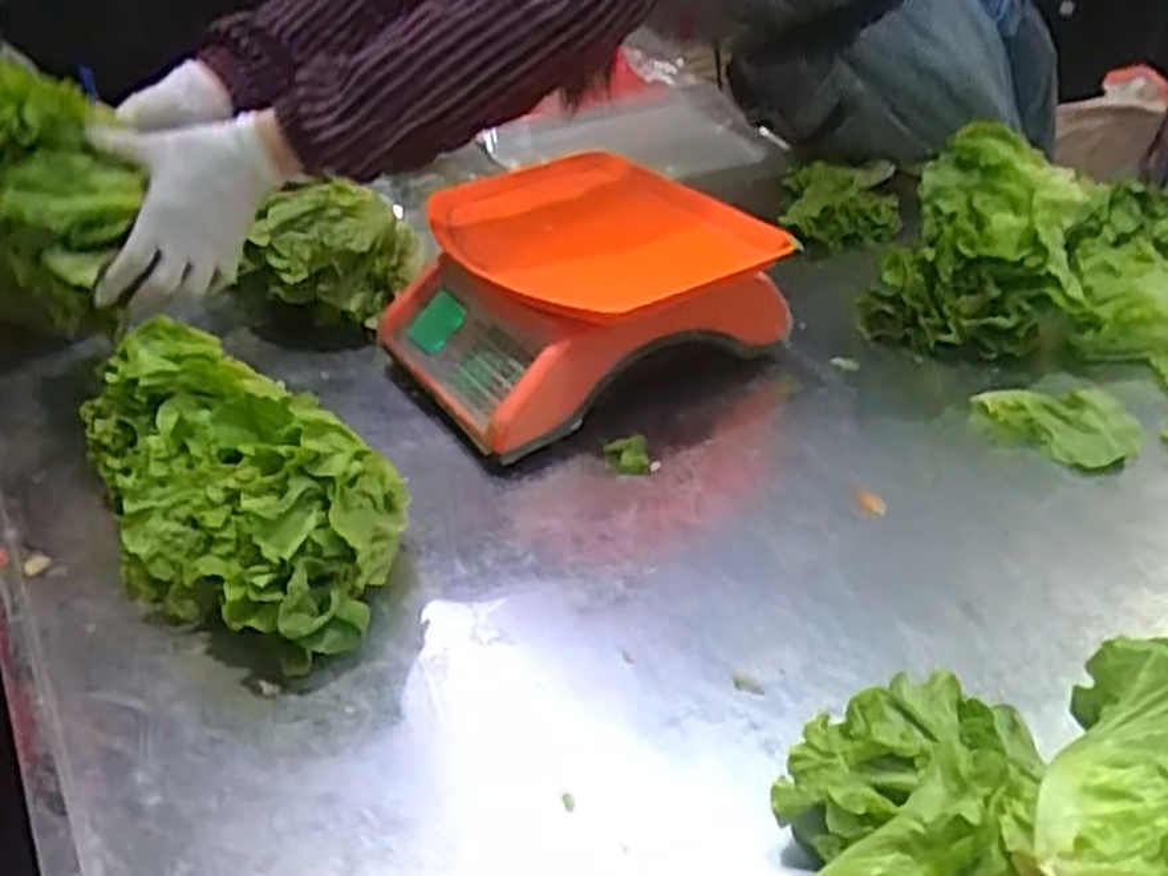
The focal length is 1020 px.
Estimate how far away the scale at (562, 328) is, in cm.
89.7
